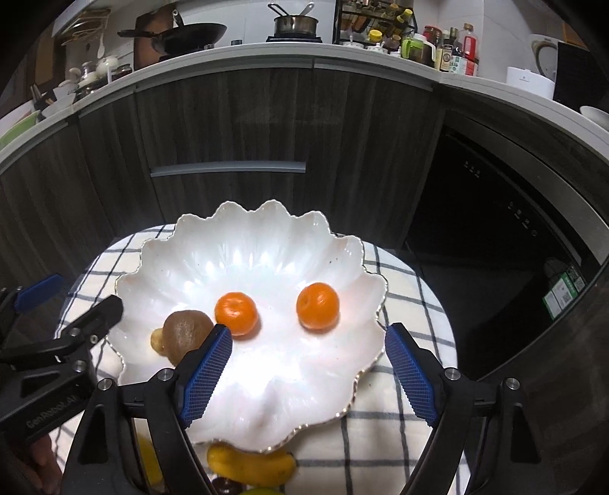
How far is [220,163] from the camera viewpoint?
69.6 cm

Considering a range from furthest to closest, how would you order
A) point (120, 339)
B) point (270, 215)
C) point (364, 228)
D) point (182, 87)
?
point (364, 228)
point (182, 87)
point (270, 215)
point (120, 339)

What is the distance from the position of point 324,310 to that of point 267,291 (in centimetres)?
9.1

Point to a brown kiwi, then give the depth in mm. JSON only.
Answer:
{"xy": [186, 331], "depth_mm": 185}

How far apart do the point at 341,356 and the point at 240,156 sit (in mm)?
688

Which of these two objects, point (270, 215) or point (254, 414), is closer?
point (254, 414)

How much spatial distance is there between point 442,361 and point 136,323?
1.152 ft

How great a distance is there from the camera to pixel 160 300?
0.240m

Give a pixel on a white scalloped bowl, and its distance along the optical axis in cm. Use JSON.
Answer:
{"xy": [266, 400], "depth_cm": 19.2}

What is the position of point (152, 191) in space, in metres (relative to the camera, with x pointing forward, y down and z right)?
(0.750, -0.282, -0.616)

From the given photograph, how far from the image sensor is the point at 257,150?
2.203 ft

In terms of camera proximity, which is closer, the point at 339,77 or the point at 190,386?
the point at 190,386

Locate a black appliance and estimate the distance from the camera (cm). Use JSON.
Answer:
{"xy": [495, 212], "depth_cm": 37.2}

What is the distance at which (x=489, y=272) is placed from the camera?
397 millimetres

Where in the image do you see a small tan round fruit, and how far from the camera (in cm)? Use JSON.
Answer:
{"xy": [157, 339], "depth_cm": 19.5}

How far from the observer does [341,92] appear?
53.0cm

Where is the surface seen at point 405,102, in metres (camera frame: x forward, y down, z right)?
(0.530, -0.473, 0.288)

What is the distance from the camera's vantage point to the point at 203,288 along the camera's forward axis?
0.279 m

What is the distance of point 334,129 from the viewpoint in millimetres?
616

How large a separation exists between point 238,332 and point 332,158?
62.8cm

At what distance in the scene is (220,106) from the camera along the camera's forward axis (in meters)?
0.553
